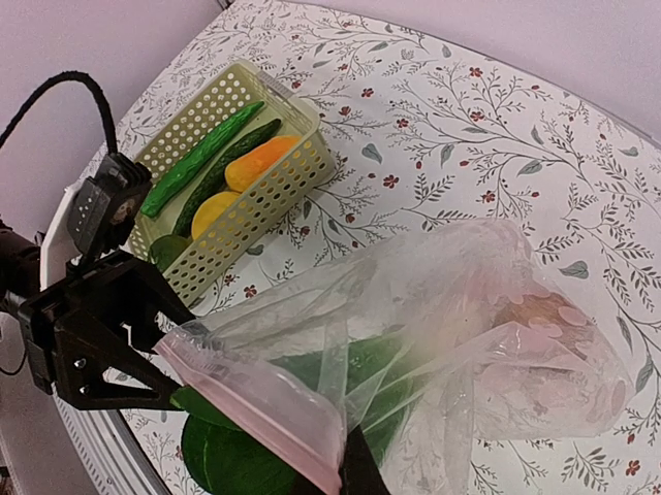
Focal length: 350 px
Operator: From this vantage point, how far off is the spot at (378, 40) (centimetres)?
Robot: Around 46.2 cm.
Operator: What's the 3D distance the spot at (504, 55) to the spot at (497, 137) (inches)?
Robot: My estimate is 5.7 in.
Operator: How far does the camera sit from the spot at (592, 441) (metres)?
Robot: Somewhere near 0.226 m.
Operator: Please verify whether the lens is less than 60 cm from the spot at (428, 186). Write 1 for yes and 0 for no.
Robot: 1
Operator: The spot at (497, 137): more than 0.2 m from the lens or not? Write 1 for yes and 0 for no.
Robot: 1
